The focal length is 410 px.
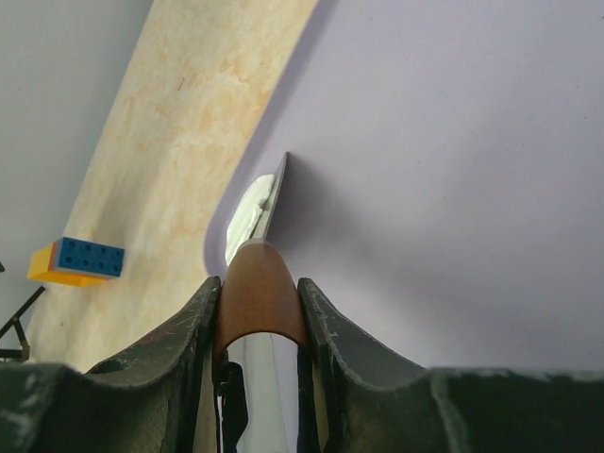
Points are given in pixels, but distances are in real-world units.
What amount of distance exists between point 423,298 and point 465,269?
0.02 meters

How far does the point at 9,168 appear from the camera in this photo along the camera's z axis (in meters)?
0.62

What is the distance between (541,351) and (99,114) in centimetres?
70.6

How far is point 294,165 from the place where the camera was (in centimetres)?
25.4

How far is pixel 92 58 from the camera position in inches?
24.47

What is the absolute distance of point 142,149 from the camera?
472 millimetres

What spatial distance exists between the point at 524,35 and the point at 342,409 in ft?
0.56

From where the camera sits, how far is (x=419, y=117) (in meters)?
0.20

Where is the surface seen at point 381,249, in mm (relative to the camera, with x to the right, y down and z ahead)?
(37, 11, 193)

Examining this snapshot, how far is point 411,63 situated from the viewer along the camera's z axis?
0.21 m

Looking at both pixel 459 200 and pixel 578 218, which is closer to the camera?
pixel 578 218

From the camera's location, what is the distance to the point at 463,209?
0.555 feet

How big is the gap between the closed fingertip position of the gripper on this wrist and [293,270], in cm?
8.6

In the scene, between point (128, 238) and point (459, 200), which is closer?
point (459, 200)

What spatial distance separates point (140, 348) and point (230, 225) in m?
0.18

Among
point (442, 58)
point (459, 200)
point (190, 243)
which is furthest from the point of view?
point (190, 243)

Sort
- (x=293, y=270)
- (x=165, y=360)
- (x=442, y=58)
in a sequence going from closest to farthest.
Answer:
(x=165, y=360) < (x=442, y=58) < (x=293, y=270)

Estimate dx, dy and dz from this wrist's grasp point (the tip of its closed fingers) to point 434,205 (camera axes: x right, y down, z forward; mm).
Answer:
(71, -31, 31)

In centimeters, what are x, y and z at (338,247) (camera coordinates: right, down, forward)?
(1.8, 1.1, 21.3)

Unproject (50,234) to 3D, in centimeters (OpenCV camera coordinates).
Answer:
(-45.0, 1.4, 69.6)

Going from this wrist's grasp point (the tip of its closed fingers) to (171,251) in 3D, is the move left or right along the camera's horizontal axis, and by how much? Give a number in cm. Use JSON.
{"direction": "left", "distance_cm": 10.2}

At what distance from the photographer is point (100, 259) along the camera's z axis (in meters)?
0.42

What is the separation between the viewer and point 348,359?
0.08m

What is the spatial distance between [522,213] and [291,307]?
0.316 ft

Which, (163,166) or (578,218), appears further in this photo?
(163,166)

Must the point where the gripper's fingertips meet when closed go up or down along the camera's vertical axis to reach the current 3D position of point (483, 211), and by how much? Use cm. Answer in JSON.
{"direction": "up", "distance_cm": 2.7}

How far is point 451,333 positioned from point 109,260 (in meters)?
0.37
